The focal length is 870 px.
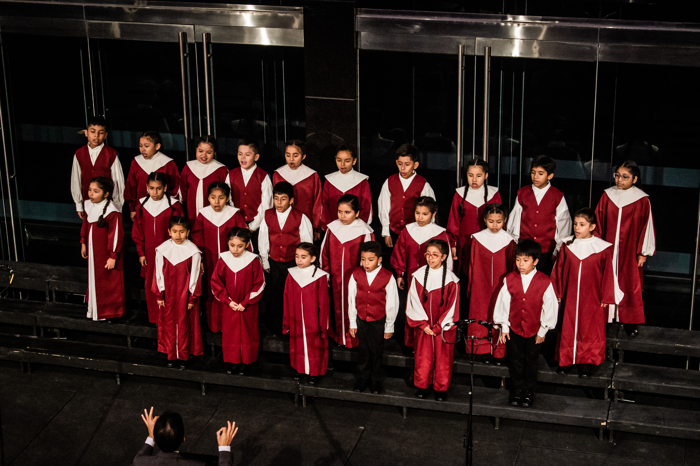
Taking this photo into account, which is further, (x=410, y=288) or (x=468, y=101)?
(x=468, y=101)

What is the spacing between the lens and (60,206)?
1021cm

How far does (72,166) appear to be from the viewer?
32.2 ft

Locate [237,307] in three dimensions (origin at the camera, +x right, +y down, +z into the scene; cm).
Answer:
(-92, 61, 711)

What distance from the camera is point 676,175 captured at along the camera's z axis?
8.03 meters

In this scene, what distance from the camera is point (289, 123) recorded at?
9.12 metres

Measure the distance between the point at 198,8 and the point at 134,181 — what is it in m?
1.76

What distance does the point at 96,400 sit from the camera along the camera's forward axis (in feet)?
24.5

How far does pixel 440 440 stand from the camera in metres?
6.76

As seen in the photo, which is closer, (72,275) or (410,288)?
(410,288)

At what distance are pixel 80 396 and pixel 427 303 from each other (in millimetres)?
3135

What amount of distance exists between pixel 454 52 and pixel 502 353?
9.01ft

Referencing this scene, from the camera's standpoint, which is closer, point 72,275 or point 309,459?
point 309,459

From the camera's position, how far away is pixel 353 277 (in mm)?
6901

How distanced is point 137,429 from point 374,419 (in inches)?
75.3

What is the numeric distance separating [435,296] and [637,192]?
6.39 ft

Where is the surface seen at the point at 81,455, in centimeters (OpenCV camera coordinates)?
(-206, 171, 670)

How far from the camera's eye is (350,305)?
23.0ft

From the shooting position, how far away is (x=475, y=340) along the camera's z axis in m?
7.13

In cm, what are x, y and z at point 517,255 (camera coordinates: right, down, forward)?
(127, 17, 661)

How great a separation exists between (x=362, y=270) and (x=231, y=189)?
1.72 m
